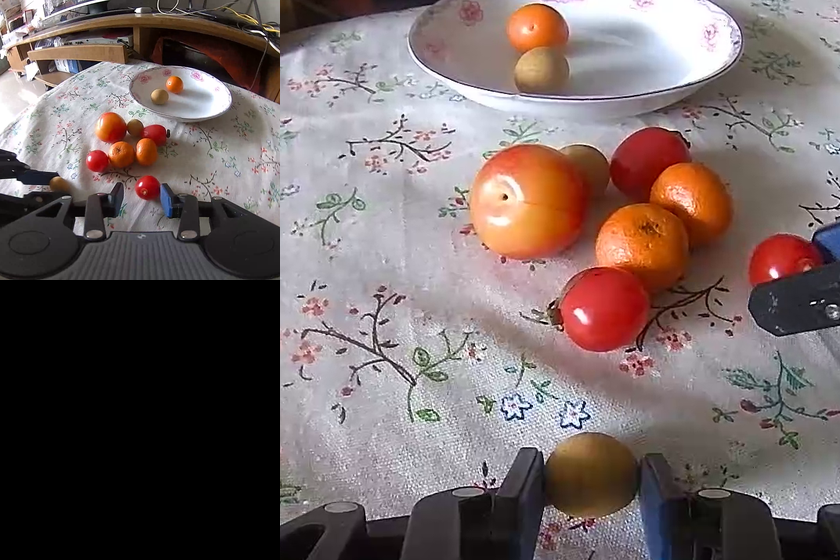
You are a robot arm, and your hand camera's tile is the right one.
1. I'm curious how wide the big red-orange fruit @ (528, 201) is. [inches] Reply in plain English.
The width of the big red-orange fruit @ (528, 201) is 1.7 in.
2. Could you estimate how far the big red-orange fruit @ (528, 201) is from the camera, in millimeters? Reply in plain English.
The distance from the camera to the big red-orange fruit @ (528, 201) is 198 mm.
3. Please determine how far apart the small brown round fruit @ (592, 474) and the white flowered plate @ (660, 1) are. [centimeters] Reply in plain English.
The distance separating the small brown round fruit @ (592, 474) and the white flowered plate @ (660, 1) is roughly 32.0 cm.
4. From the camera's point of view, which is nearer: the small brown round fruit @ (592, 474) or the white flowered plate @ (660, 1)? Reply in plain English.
The small brown round fruit @ (592, 474) and the white flowered plate @ (660, 1) differ in depth, and the closer of them is the small brown round fruit.
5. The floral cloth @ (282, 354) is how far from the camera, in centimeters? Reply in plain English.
The floral cloth @ (282, 354) sits 18.8 cm from the camera.
